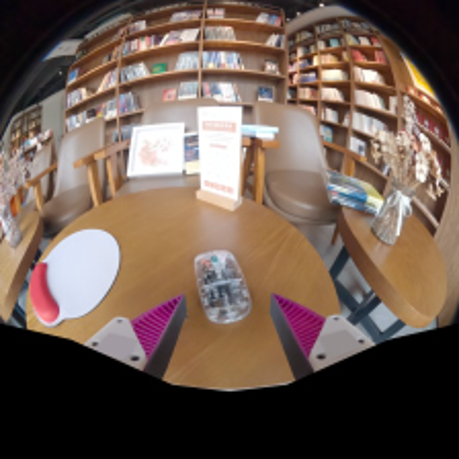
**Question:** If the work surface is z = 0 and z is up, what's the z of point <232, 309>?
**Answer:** It's 1.7 cm up.

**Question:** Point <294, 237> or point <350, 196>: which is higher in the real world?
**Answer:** It's point <350, 196>.

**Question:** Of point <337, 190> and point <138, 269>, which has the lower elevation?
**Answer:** Point <138, 269> is lower.

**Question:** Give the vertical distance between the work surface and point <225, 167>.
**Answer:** Its height is 8.9 cm.

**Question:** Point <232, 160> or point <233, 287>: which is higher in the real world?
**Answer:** It's point <232, 160>.

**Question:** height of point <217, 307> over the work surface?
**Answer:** It's 1.7 cm up.

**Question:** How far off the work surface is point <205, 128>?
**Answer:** It's 17.1 cm up.

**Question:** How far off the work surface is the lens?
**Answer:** The camera is at 21.3 cm.

